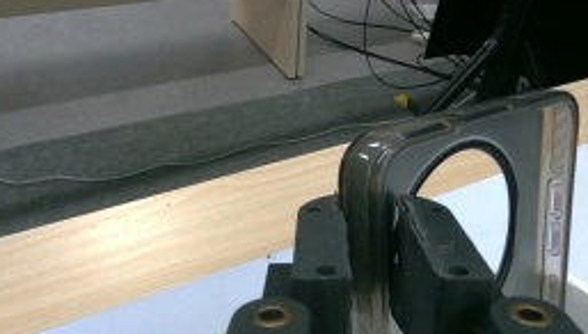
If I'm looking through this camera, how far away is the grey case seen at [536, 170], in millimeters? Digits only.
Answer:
111
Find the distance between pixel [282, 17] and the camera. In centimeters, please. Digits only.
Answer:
169.7
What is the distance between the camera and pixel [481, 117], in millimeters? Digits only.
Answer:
97
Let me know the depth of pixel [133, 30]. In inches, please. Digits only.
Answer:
80.2
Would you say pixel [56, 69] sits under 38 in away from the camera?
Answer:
no
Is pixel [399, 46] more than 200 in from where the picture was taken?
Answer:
no
